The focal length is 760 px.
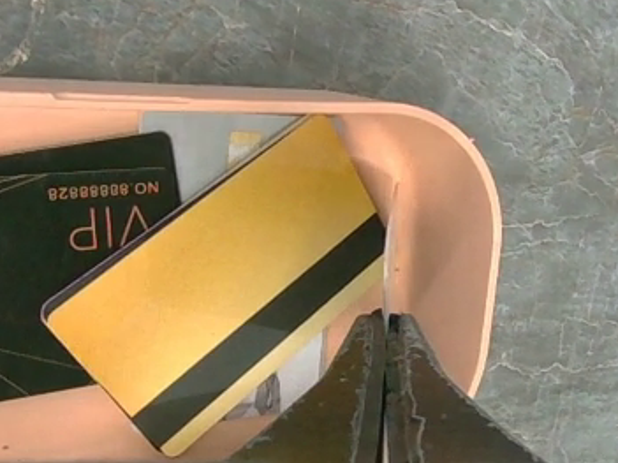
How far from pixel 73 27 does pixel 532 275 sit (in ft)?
0.547

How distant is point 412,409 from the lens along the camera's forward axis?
0.308 feet

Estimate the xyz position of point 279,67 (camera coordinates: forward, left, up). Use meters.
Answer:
(0.204, 0.007, 0.043)

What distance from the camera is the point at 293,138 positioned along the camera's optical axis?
20.0 cm

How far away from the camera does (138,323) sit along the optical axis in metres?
0.193

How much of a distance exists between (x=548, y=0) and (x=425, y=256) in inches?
3.67

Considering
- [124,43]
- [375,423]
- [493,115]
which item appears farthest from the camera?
[493,115]

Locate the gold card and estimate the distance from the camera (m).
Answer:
(217,280), 0.200 m

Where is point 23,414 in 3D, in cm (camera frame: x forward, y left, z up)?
(19.3, 6.9, -4.5)

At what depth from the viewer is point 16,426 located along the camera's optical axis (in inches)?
7.63

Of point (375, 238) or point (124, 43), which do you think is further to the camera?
point (375, 238)

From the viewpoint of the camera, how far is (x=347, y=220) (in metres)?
0.213

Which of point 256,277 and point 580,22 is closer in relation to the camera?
point 256,277

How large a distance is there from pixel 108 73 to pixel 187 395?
84 millimetres

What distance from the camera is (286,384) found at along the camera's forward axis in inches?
8.61

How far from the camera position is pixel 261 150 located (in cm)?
19.7

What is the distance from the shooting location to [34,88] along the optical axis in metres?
0.161

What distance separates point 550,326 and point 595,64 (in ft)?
0.311
